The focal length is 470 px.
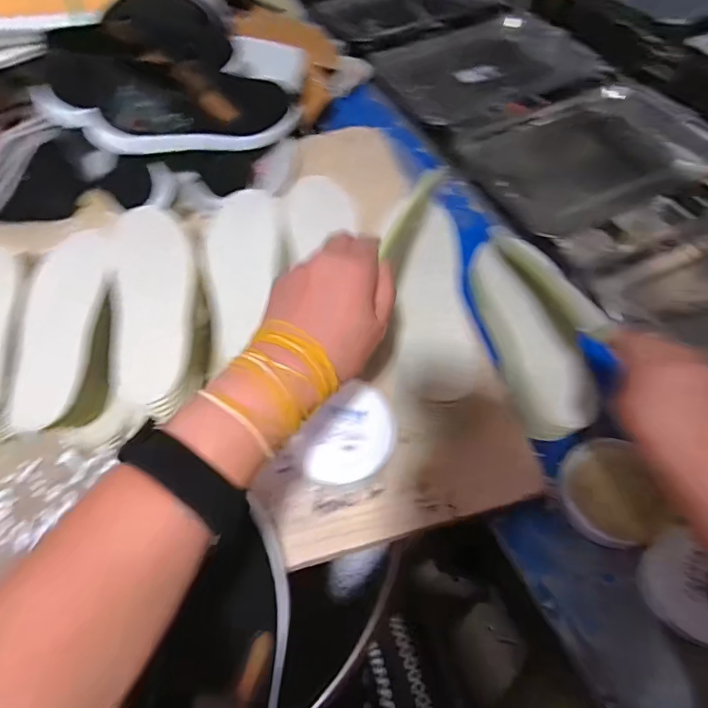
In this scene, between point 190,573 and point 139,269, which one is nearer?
point 190,573

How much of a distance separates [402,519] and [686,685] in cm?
27.4

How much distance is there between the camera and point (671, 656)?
1.371 feet

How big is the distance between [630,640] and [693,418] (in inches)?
10.12

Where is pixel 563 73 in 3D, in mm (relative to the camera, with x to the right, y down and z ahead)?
(384, -514, 868)

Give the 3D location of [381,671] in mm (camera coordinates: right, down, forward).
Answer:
(30, 339, 506)

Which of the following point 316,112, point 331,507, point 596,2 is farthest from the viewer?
point 596,2

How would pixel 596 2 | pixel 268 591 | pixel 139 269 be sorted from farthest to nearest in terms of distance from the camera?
pixel 596 2 → pixel 139 269 → pixel 268 591

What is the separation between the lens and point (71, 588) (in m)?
0.19

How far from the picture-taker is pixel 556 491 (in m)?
0.49

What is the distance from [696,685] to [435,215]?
20.03 inches

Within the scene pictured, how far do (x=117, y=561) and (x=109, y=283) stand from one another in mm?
390

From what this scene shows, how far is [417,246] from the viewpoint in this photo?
0.54 meters

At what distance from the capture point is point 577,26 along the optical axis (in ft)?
3.42

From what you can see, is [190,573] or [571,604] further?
[571,604]

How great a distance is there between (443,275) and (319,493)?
0.26 meters

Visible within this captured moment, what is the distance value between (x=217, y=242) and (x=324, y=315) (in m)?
0.34

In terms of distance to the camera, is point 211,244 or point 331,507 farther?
point 211,244

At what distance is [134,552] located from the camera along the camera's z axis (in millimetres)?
202

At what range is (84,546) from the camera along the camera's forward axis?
19.4cm

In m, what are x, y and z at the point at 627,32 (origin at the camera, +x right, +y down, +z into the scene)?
(0.563, -0.661, 0.975)

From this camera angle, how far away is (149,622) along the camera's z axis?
209 millimetres

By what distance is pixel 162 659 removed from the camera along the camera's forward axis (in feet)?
1.18
